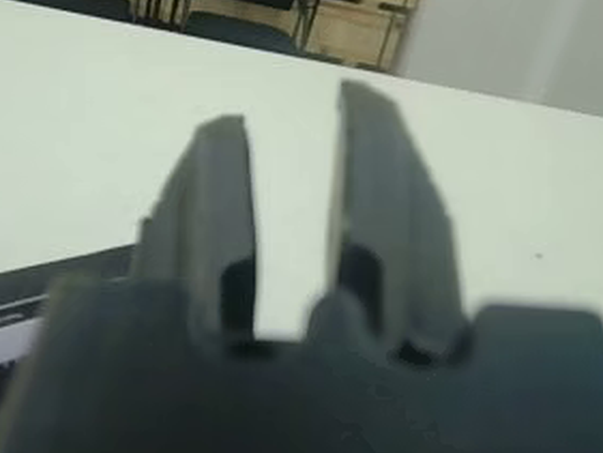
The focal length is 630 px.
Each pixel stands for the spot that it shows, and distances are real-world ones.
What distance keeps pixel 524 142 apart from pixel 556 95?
7.587ft

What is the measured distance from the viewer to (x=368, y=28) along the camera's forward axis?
101.70 inches

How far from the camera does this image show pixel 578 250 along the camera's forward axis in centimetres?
37.5

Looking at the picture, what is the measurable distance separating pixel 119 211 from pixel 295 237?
0.08 meters

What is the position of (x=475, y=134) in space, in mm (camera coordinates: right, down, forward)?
(157, -84, 573)

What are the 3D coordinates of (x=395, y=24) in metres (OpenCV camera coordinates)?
(0.391, -0.838, 2.578)

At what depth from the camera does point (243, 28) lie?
2428 mm

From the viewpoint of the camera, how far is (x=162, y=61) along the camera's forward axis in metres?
0.55

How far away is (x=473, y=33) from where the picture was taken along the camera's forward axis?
2584mm

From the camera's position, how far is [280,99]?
0.52 m

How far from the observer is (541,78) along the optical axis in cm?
264.0

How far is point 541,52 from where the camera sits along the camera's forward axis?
8.524 feet

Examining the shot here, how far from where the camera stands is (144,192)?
0.32 meters

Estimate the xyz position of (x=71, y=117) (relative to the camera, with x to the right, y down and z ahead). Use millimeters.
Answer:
(-142, -68, 383)
